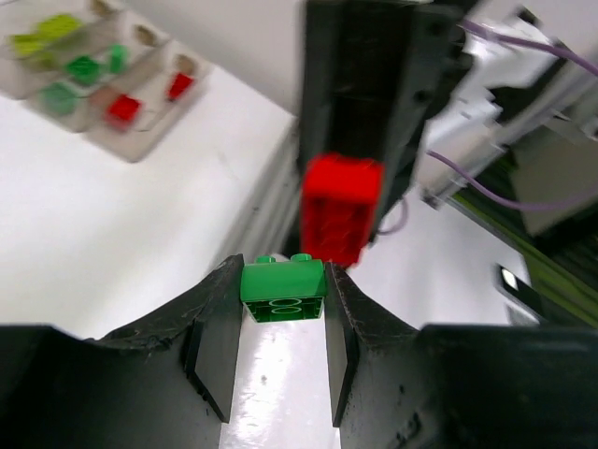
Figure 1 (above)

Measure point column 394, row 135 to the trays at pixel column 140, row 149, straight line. 42.6 centimetres
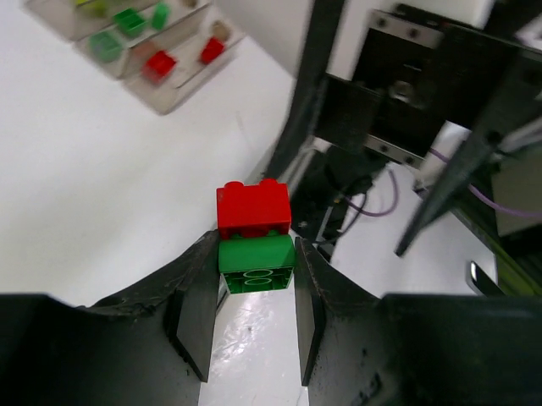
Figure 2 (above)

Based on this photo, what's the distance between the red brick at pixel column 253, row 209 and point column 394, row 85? 14.0 centimetres
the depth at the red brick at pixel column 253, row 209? 14.6 centimetres
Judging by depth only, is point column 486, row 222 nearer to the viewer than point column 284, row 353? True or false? false
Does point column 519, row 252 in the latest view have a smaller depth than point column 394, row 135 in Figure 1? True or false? false
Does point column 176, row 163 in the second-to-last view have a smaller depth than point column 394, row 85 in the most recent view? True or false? false
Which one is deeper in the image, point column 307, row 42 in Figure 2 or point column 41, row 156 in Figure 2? point column 41, row 156 in Figure 2
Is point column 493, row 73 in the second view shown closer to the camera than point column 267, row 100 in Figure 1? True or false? true
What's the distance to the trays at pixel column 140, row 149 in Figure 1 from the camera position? 51.1 centimetres
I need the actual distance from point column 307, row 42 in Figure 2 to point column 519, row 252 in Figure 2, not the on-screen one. 368.6 centimetres
